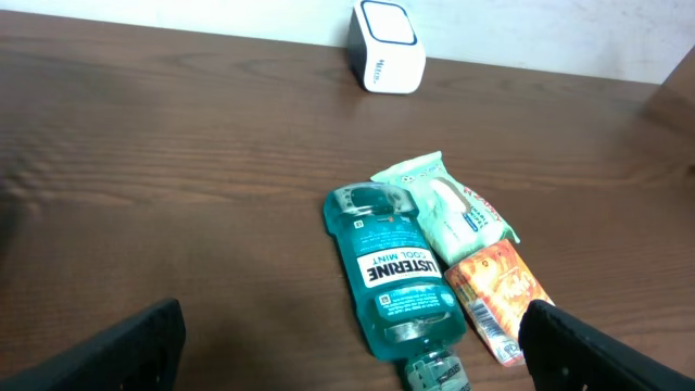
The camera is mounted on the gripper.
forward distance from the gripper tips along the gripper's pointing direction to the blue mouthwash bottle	0.09 m.
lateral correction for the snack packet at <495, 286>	Right.
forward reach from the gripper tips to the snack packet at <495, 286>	0.12 m.
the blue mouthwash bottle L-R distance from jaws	0.04 m right.
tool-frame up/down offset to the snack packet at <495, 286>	0.09 m down.
